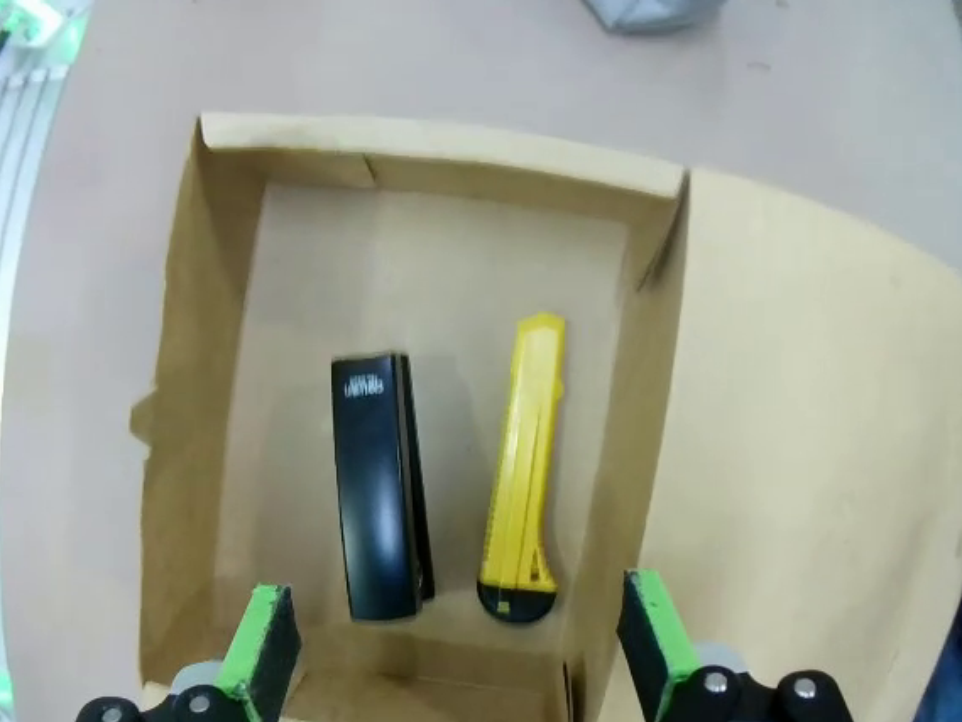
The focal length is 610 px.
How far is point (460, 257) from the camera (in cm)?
27.9
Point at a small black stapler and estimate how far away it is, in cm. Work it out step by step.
Position in the image: (377, 492)
Opposite edges: (365, 357), (394, 619)
Apparent size = sqrt((394 - 365)^2 + (619 - 357)^2) = 264 px
Physical size ≈ 10.8 cm
Depth = focal length * physical size / apparent size = 610 * 10.8 / 264 = 25.0 cm
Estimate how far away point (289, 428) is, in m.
0.290
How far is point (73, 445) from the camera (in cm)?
30.1
